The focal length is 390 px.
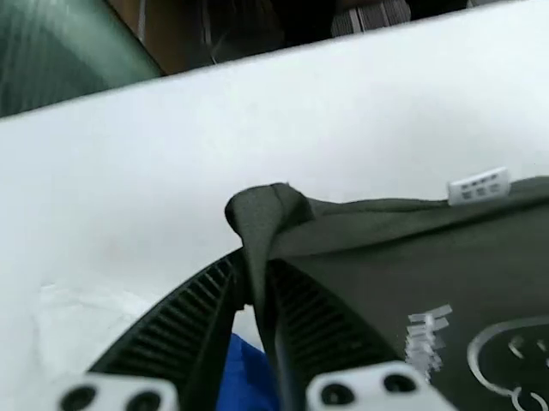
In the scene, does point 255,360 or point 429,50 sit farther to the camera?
point 429,50

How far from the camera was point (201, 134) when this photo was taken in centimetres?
36.0

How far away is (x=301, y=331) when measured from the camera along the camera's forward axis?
94 millimetres

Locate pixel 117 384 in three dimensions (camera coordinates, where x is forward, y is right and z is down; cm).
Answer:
(7.2, -2.9, 3.3)

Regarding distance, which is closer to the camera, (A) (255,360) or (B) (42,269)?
(A) (255,360)

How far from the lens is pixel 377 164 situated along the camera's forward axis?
1.025 ft

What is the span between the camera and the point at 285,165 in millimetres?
330

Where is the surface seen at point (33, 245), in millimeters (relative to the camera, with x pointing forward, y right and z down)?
(355, -219, 37)

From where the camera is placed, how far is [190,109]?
37.3 centimetres

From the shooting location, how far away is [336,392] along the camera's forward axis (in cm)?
7.4

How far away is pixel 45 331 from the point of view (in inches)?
12.66

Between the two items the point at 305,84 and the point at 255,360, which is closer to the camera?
the point at 255,360

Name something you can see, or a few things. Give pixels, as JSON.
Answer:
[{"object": "dark green shirt", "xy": [403, 258]}]

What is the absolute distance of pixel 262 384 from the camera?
0.863ft

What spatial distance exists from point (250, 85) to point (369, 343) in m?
0.318

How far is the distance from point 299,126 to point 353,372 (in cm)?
28.3

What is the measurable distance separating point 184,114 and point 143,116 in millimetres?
43

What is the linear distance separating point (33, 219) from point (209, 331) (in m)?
0.343
